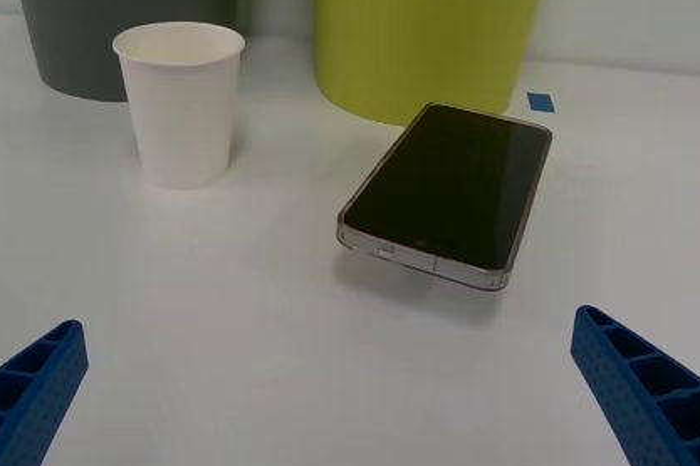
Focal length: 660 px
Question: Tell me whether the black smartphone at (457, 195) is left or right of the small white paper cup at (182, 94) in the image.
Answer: Right.

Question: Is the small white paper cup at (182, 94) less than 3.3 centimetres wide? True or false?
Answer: False.

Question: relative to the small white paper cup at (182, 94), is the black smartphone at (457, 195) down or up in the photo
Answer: Down.

